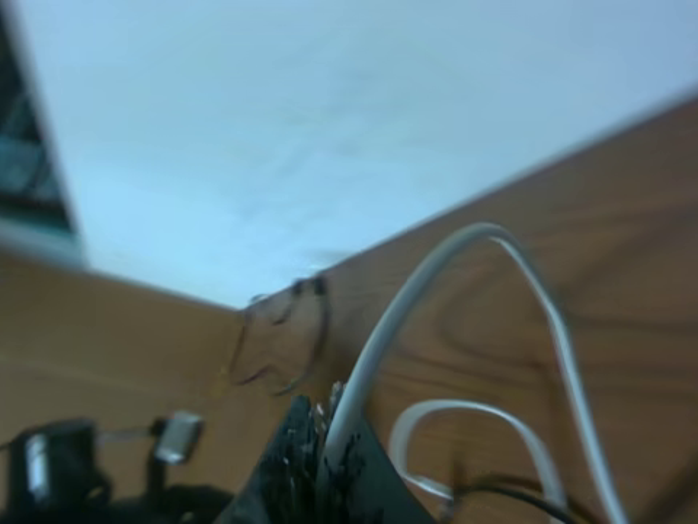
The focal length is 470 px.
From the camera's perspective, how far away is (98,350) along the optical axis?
0.969 metres

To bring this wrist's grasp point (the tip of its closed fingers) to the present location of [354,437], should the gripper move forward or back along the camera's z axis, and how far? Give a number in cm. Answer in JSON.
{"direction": "back", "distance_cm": 2.3}

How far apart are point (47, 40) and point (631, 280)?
383 millimetres

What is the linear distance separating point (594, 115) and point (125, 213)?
1.898 feet

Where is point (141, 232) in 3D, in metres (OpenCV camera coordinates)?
(-0.323, -0.046, 0.710)

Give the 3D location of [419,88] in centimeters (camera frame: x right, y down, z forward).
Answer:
(4.2, -10.5, 29.0)

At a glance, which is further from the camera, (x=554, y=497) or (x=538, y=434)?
(x=538, y=434)

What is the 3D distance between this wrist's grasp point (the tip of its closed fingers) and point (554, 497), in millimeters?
213

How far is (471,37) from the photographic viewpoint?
24.7cm

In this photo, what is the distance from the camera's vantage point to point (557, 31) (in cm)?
23.6

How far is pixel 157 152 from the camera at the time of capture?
0.439 m

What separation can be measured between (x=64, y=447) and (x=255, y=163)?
29.9cm

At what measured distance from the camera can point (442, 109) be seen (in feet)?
1.003

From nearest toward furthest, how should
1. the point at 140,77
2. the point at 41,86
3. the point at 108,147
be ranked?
1. the point at 140,77
2. the point at 41,86
3. the point at 108,147

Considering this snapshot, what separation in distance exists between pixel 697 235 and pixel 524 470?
151 millimetres

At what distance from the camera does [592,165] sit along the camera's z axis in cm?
29.7

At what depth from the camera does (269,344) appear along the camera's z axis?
2.643 feet

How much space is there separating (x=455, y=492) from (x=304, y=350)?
360mm

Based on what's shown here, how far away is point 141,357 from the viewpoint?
100.5 cm

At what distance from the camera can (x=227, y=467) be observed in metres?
0.812

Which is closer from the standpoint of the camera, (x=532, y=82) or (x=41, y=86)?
(x=532, y=82)

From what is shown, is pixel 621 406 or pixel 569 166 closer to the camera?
pixel 621 406

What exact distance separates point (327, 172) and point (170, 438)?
0.929 feet

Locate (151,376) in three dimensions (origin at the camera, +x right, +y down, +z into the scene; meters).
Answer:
(-0.435, 0.252, 1.008)

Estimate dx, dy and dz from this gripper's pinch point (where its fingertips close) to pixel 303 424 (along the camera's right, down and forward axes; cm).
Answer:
(0.1, -0.8, -1.9)

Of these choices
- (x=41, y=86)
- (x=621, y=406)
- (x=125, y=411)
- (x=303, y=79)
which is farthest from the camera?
(x=125, y=411)

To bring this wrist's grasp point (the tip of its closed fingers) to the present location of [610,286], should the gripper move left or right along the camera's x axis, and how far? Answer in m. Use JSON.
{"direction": "right", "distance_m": 0.146}
